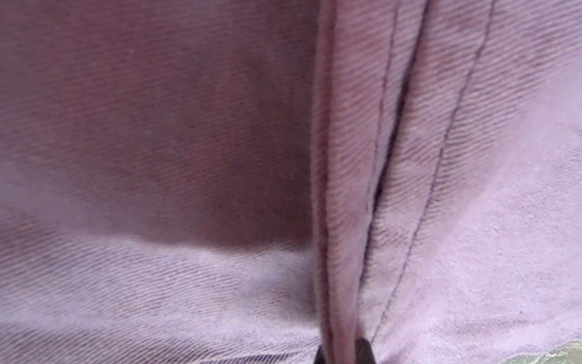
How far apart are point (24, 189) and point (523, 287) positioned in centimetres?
16.6

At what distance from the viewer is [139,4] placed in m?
0.074

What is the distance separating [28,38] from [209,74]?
0.033 meters

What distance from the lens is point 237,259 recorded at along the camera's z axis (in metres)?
0.109

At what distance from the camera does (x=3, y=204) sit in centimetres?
9.2

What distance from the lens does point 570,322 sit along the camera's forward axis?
0.552 ft

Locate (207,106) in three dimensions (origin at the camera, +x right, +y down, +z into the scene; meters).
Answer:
(-0.020, -0.018, 0.089)

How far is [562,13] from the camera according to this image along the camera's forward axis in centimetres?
6.4

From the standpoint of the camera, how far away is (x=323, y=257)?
0.087m

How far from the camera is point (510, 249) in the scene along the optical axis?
11.6cm

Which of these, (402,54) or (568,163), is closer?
(402,54)

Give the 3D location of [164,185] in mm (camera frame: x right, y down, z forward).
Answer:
(-32, 1, 98)

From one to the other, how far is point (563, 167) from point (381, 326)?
75 mm

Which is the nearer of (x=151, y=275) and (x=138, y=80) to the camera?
(x=138, y=80)

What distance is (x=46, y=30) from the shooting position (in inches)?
2.94

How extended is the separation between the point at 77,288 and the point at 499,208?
12.4cm

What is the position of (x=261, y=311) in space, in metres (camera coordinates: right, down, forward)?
(-0.009, 0.040, 0.122)

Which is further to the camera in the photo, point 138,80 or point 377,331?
point 377,331

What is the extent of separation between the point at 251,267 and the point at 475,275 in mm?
79

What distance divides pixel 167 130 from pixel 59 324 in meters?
0.065

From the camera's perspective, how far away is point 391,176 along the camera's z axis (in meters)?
0.083
